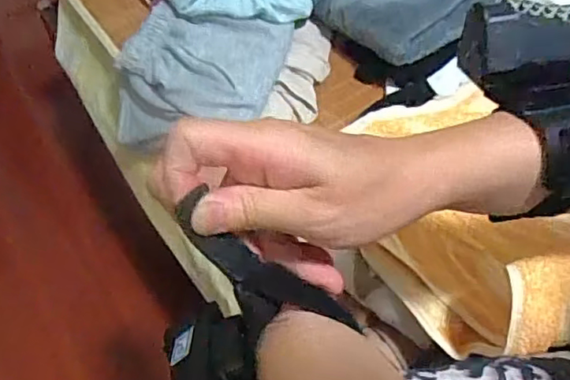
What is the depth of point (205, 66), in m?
0.710
